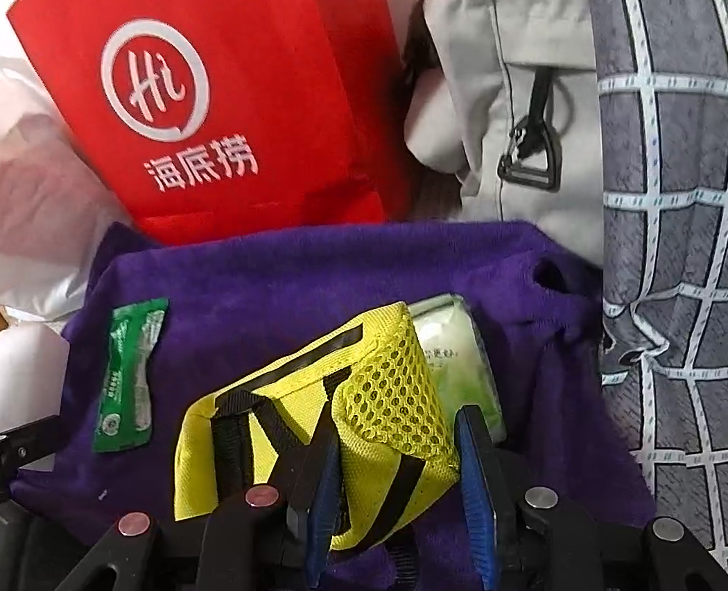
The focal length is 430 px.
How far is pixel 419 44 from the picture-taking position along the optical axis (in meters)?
0.237

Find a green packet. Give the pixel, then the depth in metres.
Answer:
(130, 377), 0.263 metres

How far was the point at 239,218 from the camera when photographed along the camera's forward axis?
11.24 inches

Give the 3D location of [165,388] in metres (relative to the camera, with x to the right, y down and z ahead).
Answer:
(-0.132, 0.060, 0.255)

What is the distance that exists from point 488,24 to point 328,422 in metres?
0.191

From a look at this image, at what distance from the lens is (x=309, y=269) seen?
27.0 cm

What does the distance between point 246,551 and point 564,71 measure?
8.38 inches

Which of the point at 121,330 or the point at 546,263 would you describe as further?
the point at 121,330

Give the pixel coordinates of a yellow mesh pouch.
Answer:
(324, 411)

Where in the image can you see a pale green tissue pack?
(455, 347)

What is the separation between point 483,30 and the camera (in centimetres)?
17.5

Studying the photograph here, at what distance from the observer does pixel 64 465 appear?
22.9 centimetres

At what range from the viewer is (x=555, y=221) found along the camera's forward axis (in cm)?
20.2

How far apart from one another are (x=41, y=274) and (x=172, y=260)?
0.145 metres

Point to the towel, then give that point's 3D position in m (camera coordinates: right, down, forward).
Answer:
[288, 280], at (-0.050, -0.010, 0.277)

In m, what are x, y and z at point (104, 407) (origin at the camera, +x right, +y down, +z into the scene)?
(-0.187, 0.077, 0.256)

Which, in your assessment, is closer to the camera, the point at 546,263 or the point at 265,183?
the point at 546,263

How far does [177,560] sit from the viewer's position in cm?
6.3

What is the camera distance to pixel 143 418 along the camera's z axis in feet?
0.792

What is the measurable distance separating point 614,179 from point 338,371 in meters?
0.117

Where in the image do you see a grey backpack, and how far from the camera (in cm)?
(505, 77), 18.8 cm
